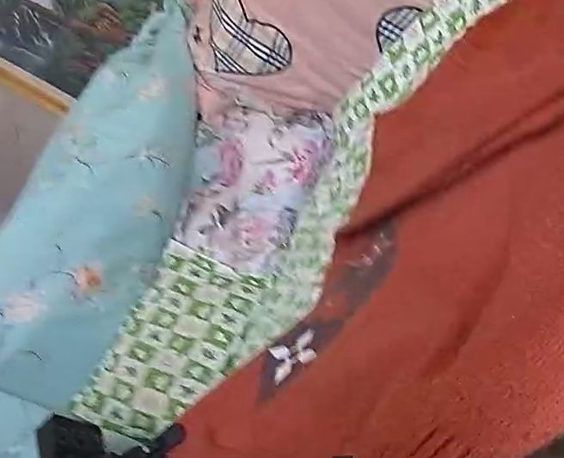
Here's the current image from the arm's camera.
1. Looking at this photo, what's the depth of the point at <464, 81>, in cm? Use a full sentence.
Along the camera's viewing axis, the point at <464, 81> is 54 centimeters out.
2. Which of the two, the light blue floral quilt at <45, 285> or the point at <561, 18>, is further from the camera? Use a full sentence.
From the camera's viewpoint, the farther of the light blue floral quilt at <45, 285> and the point at <561, 18> is the light blue floral quilt at <45, 285>.
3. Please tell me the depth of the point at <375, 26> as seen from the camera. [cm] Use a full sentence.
The estimated depth of the point at <375, 26> from the camera is 81 centimeters.
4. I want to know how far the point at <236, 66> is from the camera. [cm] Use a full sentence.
The z-distance from the camera to the point at <236, 66> is 101 centimeters.
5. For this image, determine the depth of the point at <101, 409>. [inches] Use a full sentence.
Seen from the camera, the point at <101, 409> lies at a depth of 31 inches.
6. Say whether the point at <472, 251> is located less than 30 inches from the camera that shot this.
Yes
